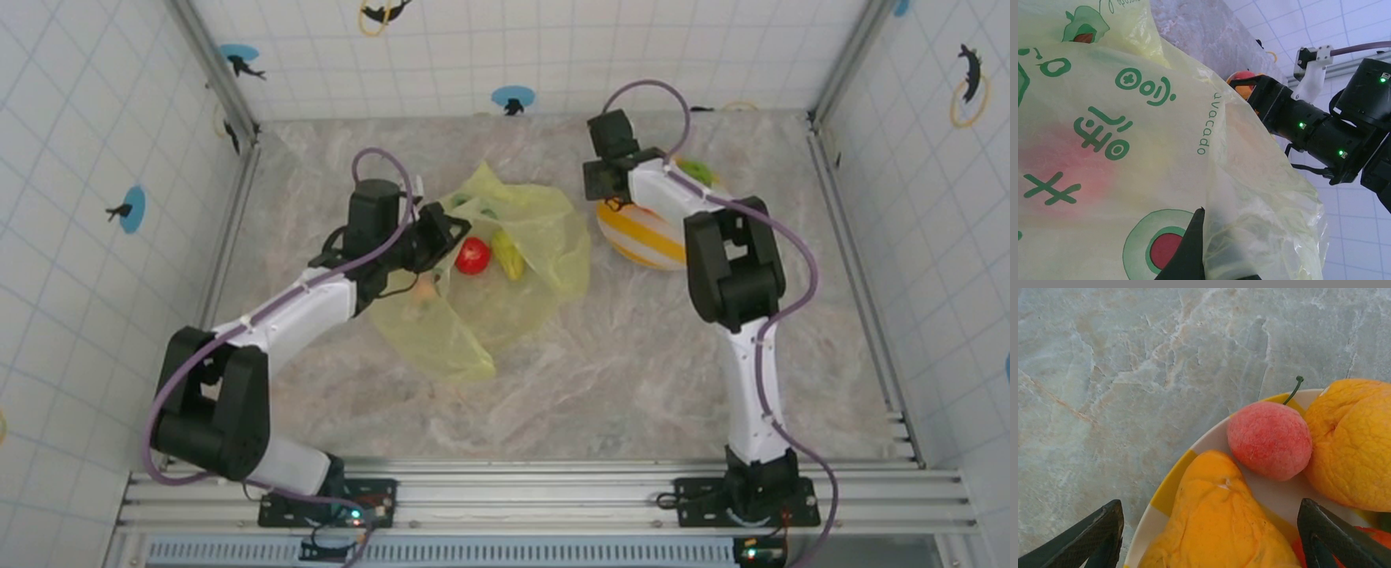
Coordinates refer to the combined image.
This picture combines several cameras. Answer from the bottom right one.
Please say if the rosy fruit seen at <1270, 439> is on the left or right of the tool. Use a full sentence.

Aligning the TCP with the rosy fruit seen at <1270, 439> requires a shift to the right.

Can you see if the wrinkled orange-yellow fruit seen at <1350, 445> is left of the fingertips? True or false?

False.

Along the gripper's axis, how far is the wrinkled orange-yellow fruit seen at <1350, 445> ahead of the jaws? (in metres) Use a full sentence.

The approach-axis offset between the TCP and the wrinkled orange-yellow fruit seen at <1350, 445> is 0.012 metres.

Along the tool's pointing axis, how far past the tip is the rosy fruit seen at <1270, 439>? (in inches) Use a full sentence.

Ignoring sideways offset, the rosy fruit seen at <1270, 439> is ahead of the fingertips along the approach axis by 0.7 inches.

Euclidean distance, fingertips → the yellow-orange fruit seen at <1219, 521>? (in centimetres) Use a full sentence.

Measured from the fingertips, the yellow-orange fruit seen at <1219, 521> is 1.4 centimetres away.

